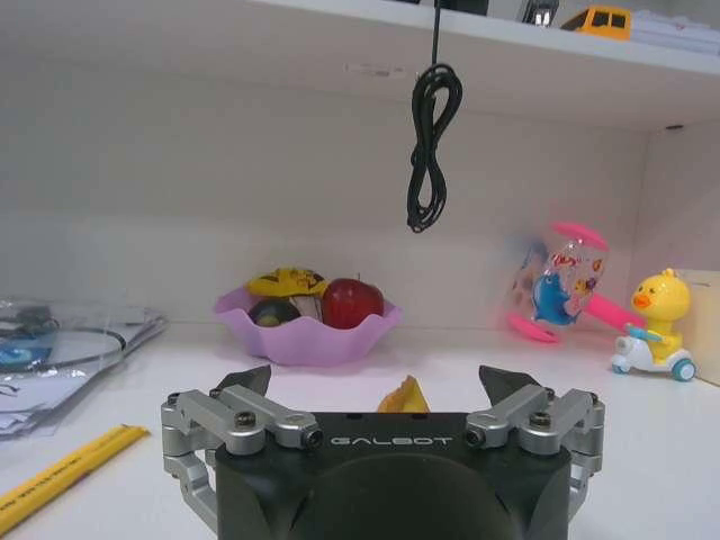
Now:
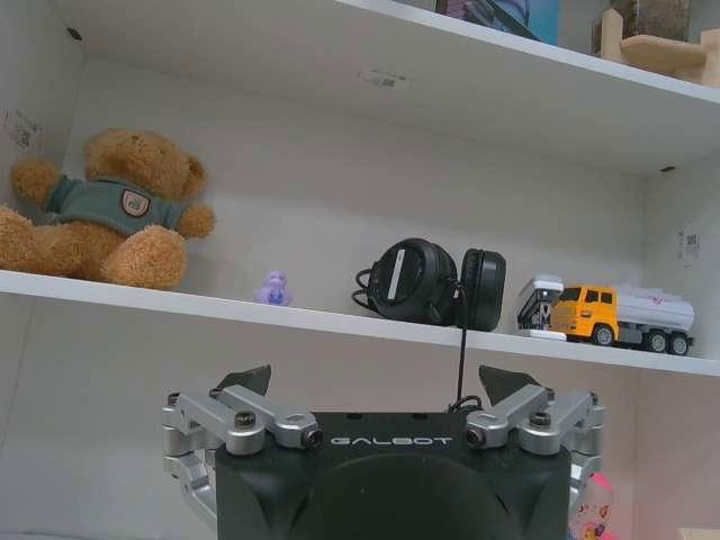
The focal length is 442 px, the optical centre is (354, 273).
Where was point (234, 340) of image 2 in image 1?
[195, 101]
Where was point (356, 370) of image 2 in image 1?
[333, 135]
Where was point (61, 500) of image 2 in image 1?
[38, 270]
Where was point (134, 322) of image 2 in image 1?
[79, 82]
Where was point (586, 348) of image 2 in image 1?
[587, 38]
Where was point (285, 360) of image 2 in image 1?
[253, 124]
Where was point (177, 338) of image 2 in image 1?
[130, 99]
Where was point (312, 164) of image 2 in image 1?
out of view
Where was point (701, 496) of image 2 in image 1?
[700, 249]
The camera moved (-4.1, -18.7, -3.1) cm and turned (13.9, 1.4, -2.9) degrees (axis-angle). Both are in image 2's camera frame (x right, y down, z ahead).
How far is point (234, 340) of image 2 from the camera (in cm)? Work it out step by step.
Match in image 1: (195, 101)
Lens distortion: small
Corrected for the turn = (195, 101) rotated by (-13.9, -1.4, 2.9) degrees = (199, 207)
Parallax in y = 207 − 340 = -133 px
Pixels from centre = 207 − 273 = -66 px
Depth = (focal length × move down − pixels from centre × move ahead) ÷ parallax = (442 × (-18.7) − (-66) × (-3.1)) ÷ (-133) = (-8265.4 − 204.6) ÷ (-133) = -8470 ÷ (-133) = 63.7 cm
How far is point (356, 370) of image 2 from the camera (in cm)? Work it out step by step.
Match in image 1: (333, 135)
Lens distortion: small
Corrected for the turn = (333, 135) rotated by (-13.9, -1.4, 2.9) degrees = (327, 245)
Parallax in y = 245 − 370 = -125 px
Pixels from centre = 245 − 273 = -28 px
Depth = (focal length × move down − pixels from centre × move ahead) ÷ parallax = (442 × (-18.7) − (-28) × (-3.1)) ÷ (-125) = (-8265.4 − 86.8) ÷ (-125) = -8352.2 ÷ (-125) = 66.8 cm
